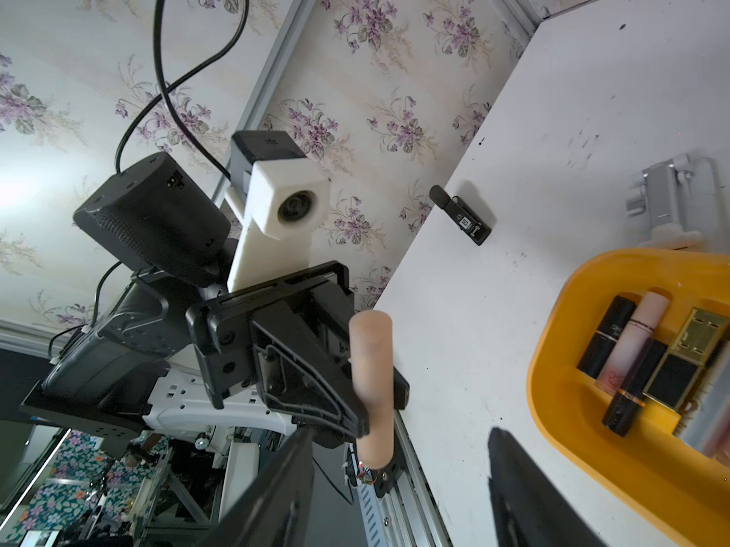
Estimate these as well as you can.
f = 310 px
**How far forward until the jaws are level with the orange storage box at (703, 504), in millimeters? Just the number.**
61

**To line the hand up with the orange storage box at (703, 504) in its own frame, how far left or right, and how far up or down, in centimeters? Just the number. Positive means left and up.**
(-21.1, -13.9)

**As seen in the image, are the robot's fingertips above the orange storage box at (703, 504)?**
yes

